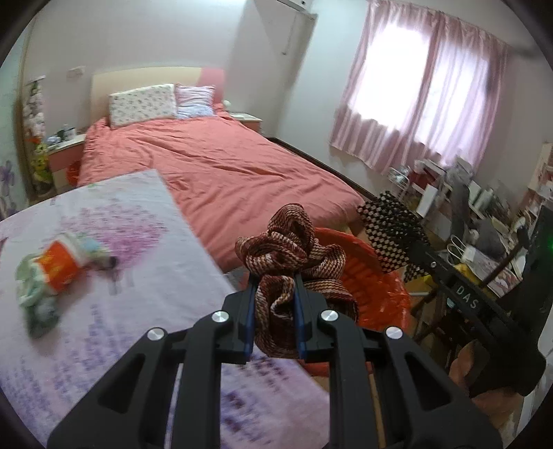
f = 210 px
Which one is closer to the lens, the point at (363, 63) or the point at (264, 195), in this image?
the point at (264, 195)
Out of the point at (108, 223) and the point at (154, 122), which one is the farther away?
the point at (154, 122)
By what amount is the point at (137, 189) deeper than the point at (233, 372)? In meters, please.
0.189 m
